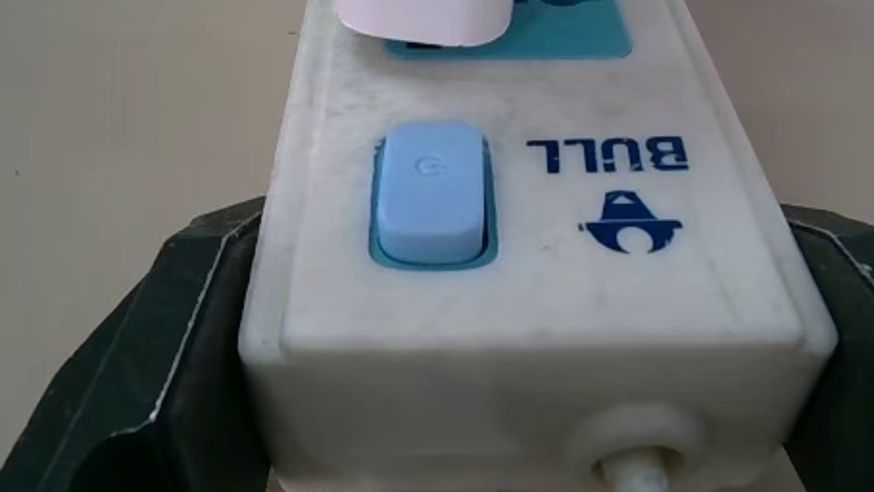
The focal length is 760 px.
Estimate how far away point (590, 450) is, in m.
0.074
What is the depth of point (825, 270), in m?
0.073
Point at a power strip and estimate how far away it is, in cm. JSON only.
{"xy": [636, 308], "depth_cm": 6.8}
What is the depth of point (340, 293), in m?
0.069
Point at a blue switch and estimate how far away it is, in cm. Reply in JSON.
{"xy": [431, 173], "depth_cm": 7.6}
